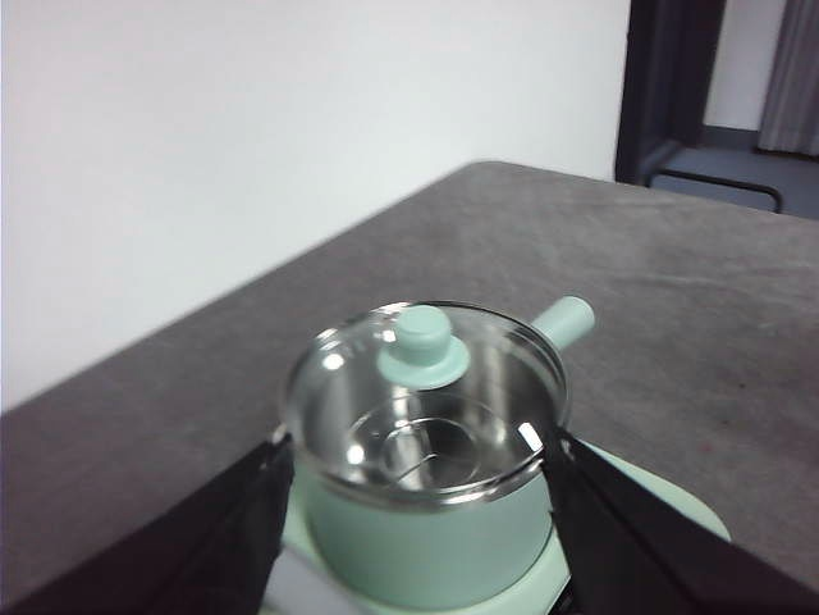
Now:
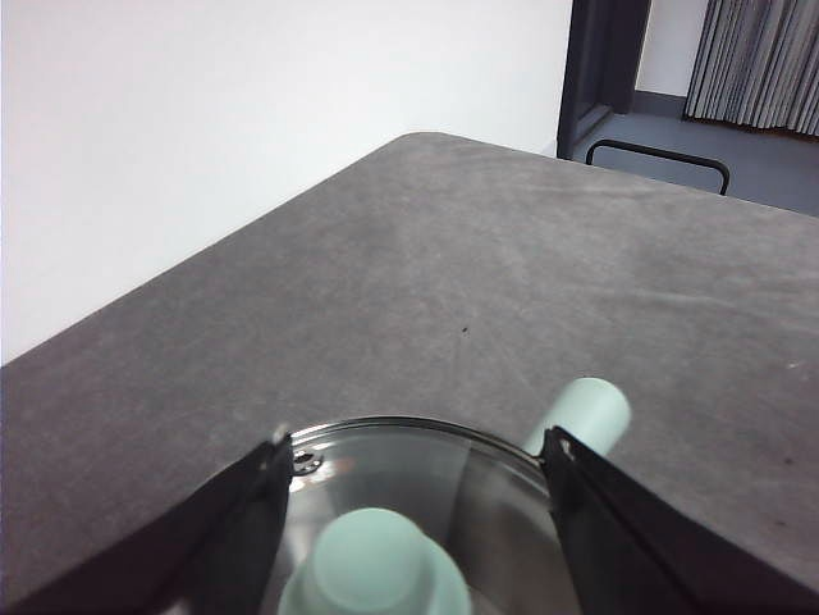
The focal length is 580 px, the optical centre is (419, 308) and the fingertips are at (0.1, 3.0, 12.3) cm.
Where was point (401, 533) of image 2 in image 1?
[437, 313]
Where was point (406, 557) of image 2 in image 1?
[439, 321]
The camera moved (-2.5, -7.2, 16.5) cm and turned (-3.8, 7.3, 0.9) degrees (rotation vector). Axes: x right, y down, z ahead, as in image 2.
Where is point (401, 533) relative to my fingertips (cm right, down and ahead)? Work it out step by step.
Same point in image 1: (437, 313)
Lens distortion: small
Corrected for the turn = (437, 313) rotated by (3.8, -7.3, -0.9) degrees = (363, 275)
Parallax in y = 275 - 533 = -258 px
Pixels from centre = 275 - 308 = -33 px
Depth = (focal length * move down - pixels from centre * move ahead) / parallax = (580 * (-7.2) - (-33) * 16.5) / (-258) = (-4176 - (-544.5)) / (-258) = -3631.5 / (-258) = 14.1 cm
Right of the camera = (x - centre x) * depth / focal length = (401 - 419) * 14.1 / 580 = -0.4 cm
Down from the camera = (y - centre y) * depth / focal length = (533 - 308) * 14.1 / 580 = 5.5 cm
From the fingertips = (right, down, depth) - fingertips = (-0.4, 5.5, 14.1) - (0.1, 3.0, 12.3) = (-0.5, 2.5, 1.8) cm
Is that point where the fingertips would close? no
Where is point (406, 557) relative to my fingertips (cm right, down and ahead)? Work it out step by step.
Same point in image 1: (439, 321)
Lens distortion: small
Corrected for the turn = (439, 321) rotated by (3.8, -7.3, -0.9) degrees = (365, 283)
Parallax in y = 283 - 557 = -274 px
Pixels from centre = 283 - 308 = -25 px
Depth = (focal length * move down - pixels from centre * move ahead) / parallax = (580 * (-7.2) - (-25) * 16.5) / (-274) = (-4176 - (-412.5)) / (-274) = -3763.5 / (-274) = 13.7 cm
Right of the camera = (x - centre x) * depth / focal length = (406 - 419) * 13.7 / 580 = -0.3 cm
Down from the camera = (y - centre y) * depth / focal length = (557 - 308) * 13.7 / 580 = 5.9 cm
From the fingertips = (right, down, depth) - fingertips = (-0.3, 5.9, 13.7) - (0.1, 3.0, 12.3) = (-0.4, 2.9, 1.4) cm
Is that point where the fingertips would close? no
